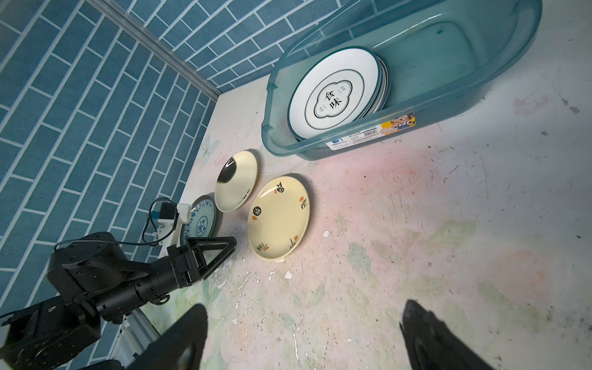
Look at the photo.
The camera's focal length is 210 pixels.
Suppose you drive the end effector forward by 20 in. Would you still come up short of the translucent teal plastic bin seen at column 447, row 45? Return JSON. -> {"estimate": false}
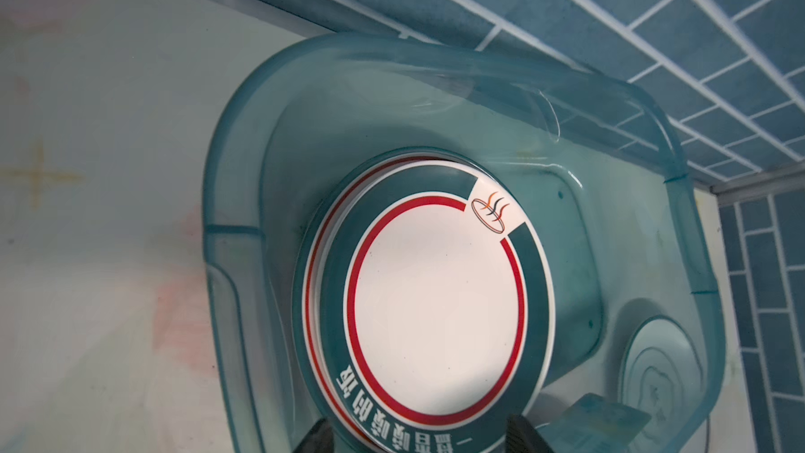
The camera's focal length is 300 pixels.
Suppose you drive the end effector forward by 1.8 in. Would you still come up short of the plate seen at column 426, row 317? Return JSON. -> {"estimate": true}
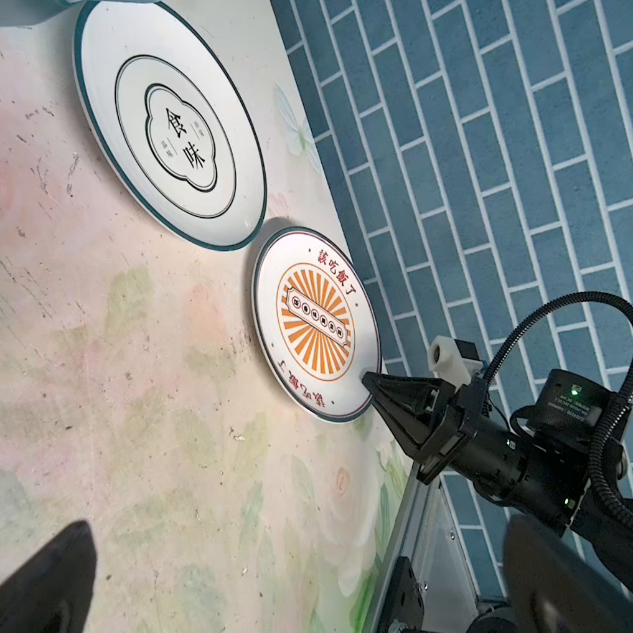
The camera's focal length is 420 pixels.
Suppose you drive the end effector forward by 6.7 in. Would you still come up short of the red-lettered plate seen at column 315, row 317? Return JSON. -> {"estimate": true}
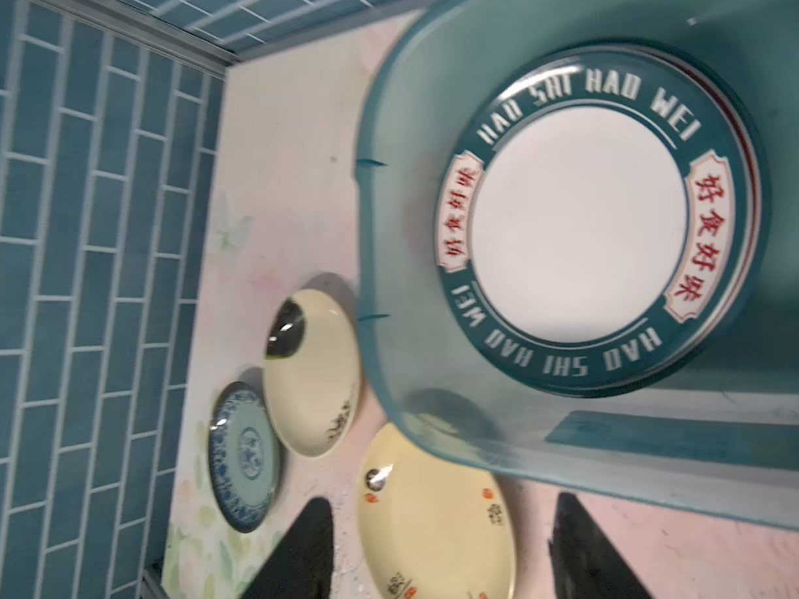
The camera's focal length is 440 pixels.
Suppose you drive the end effector forward by 3.2 in. Would you still come up short of the pale yellow lettered plate seen at column 434, row 520? Return JSON. -> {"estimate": true}
